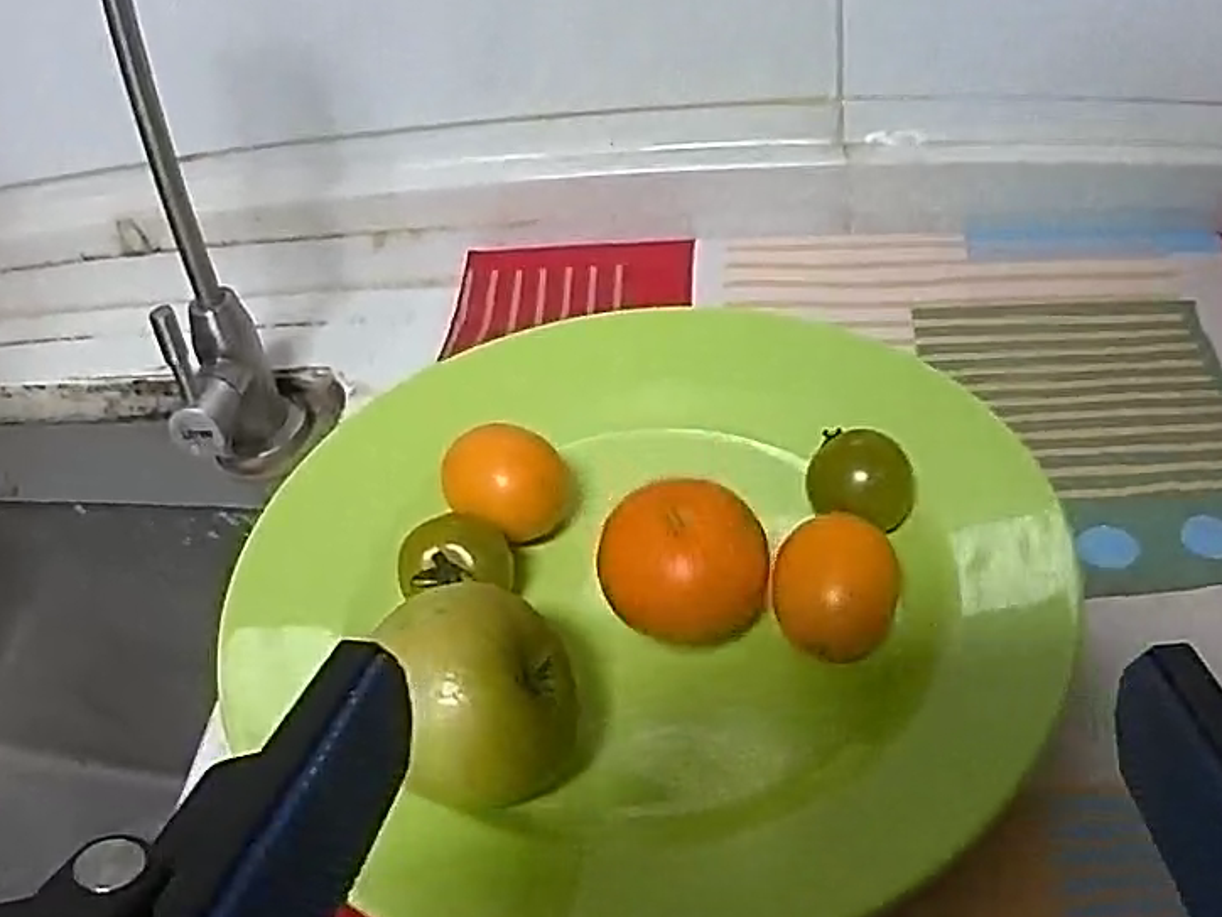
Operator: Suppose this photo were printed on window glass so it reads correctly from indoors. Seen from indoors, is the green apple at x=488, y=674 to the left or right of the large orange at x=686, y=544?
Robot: left
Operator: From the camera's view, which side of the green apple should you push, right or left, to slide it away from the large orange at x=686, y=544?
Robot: right
